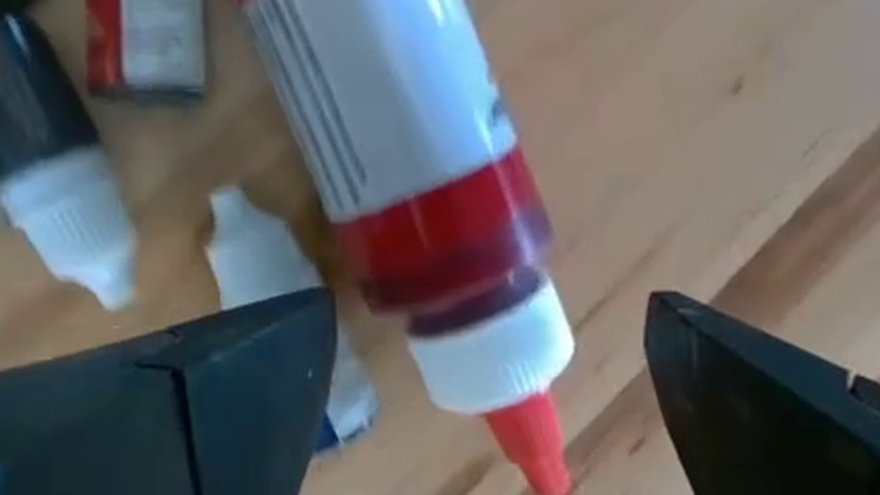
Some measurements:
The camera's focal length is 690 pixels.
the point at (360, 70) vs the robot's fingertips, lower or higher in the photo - Higher.
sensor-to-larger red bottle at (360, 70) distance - 4 in.
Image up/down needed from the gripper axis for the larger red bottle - Up.
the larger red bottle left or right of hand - Left.
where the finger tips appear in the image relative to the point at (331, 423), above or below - Above.
